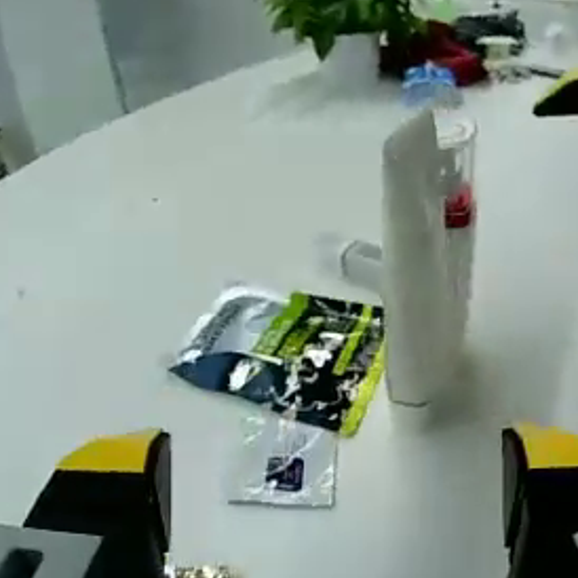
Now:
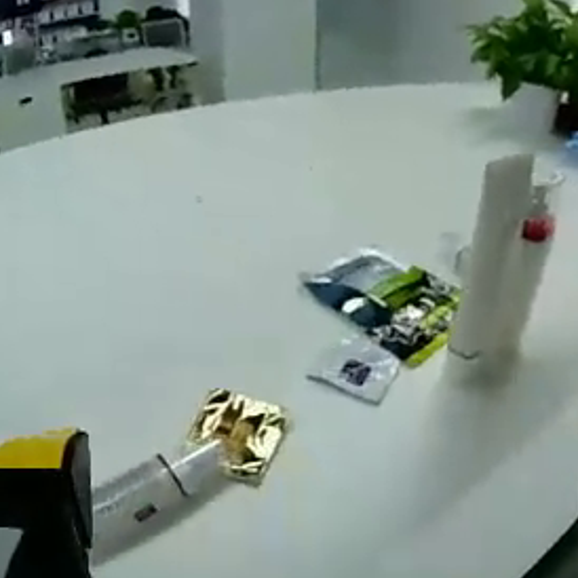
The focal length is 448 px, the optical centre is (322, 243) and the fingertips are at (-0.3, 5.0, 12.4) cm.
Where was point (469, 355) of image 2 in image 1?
[421, 402]
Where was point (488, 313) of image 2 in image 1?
[429, 340]
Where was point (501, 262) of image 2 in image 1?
[429, 269]
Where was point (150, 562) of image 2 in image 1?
out of view
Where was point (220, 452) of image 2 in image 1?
out of view
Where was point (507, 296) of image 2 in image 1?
[444, 308]
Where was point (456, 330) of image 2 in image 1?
[394, 372]
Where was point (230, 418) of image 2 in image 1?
out of view
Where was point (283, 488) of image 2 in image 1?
out of view
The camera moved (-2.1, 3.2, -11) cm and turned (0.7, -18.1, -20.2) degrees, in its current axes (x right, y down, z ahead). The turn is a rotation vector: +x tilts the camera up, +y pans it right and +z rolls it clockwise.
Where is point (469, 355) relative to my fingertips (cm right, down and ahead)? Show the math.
Same point in image 1: (421, 402)
Lens distortion: large, but it has little effect on this depth
Without the rotation = (421, 402) rotated by (-0.7, 18.1, 20.2) degrees = (510, 479)
Disparity in y = 479 - 355 = 124 px
Pixels from centre = 479 - 243 = 236 px
Depth = (focal length × move down - pixels from centre × move ahead) / disparity = (448 × 3.2 - 236 × (-11)) / 124 = (1433.6 - (-2596)) / 124 = 4029.6 / 124 = 32.5 cm
Right of the camera ≈ 11.3 cm
Down from the camera ≈ 8.6 cm
Offset = (right, down, depth) - fingertips = (11.3, 8.6, 32.5) - (-0.3, 5.0, 12.4) = (11.6, 3.6, 20.1) cm
Would the fingertips close on that exact spot? no
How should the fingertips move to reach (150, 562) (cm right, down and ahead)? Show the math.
Same point in image 1: out of view, so can't triangulate
Depth ≈ 20.5 cm
Right of the camera ≈ -10.4 cm
Down from the camera ≈ 19.3 cm
Offset = (right, down, depth) - fingertips = (-10.4, 19.3, 20.5) - (-0.3, 5.0, 12.4) = (-10.1, 14.3, 8.1) cm
Would the fingertips close on that exact spot? no
